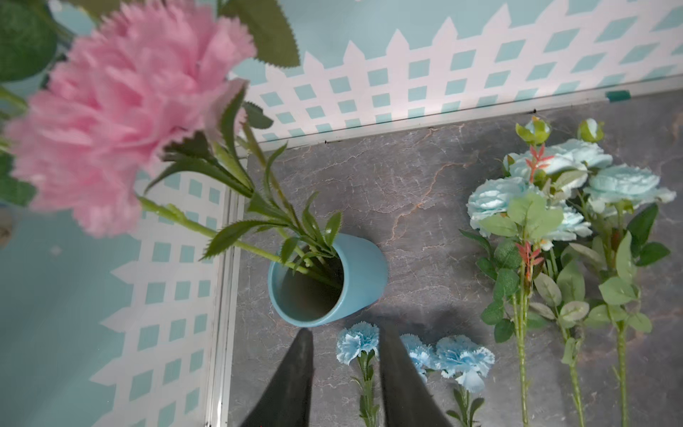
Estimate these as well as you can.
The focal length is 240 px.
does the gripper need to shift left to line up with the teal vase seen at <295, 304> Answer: Yep
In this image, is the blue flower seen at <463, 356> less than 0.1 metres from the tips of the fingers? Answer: Nope
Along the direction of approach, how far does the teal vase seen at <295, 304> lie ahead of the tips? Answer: Approximately 86 millimetres
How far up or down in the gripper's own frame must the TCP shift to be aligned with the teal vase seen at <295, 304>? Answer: Down by 75 millimetres
